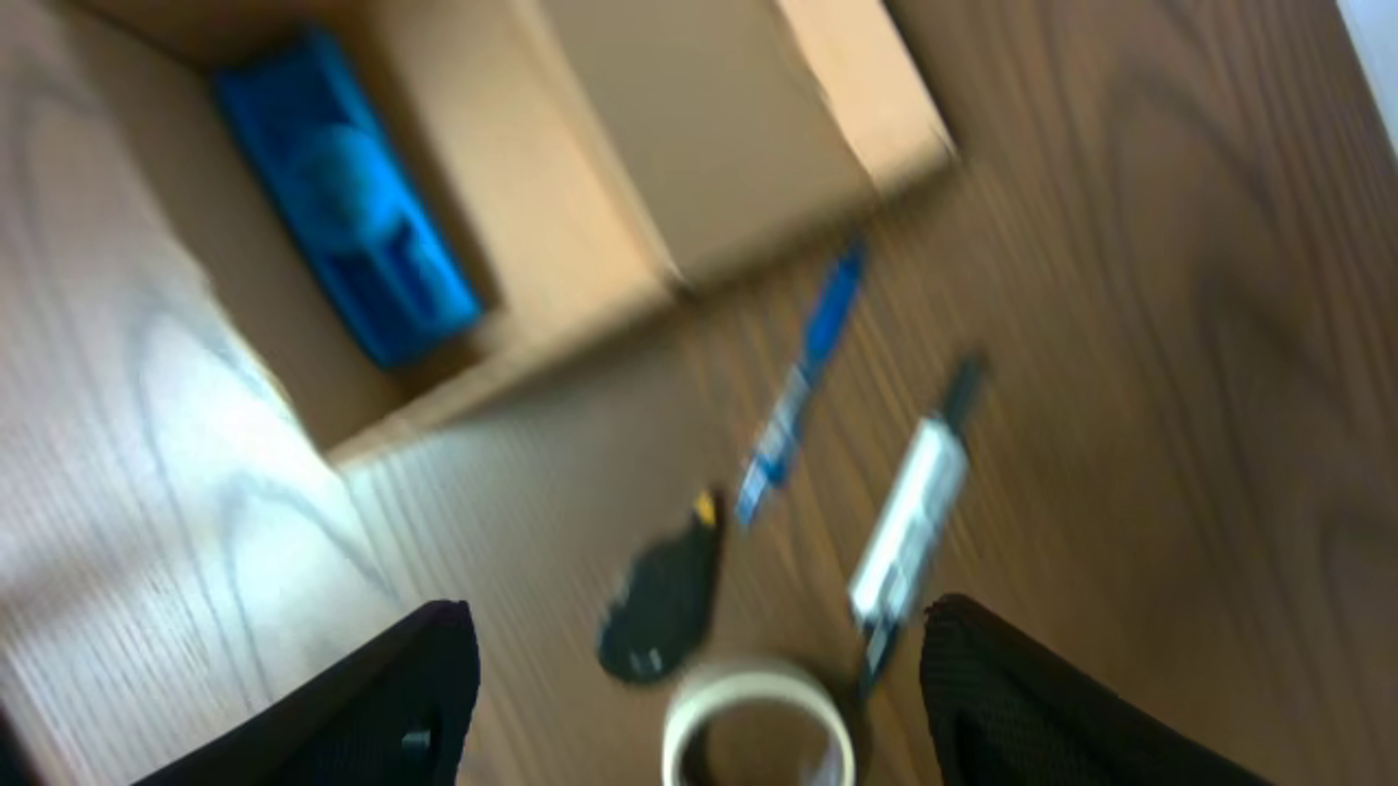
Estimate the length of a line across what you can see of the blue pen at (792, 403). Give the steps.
Actual size ≈ 14.8 cm
Opposite edges: (744, 529), (856, 242)
Size in pixels = √((856 − 744)² + (529 − 242)²) = 308 px
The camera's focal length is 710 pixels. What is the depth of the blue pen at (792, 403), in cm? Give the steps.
Distance from the camera = focal length × actual size / size in pixels = 710 × 14.8 / 308 = 34.1 cm
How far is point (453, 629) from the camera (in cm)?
9.0
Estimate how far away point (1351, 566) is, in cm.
35.6
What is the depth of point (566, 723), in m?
0.354
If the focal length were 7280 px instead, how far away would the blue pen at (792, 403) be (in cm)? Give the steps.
Distance from the camera = focal length × actual size / size in pixels = 7280 × 14.8 / 308 = 349.8 cm
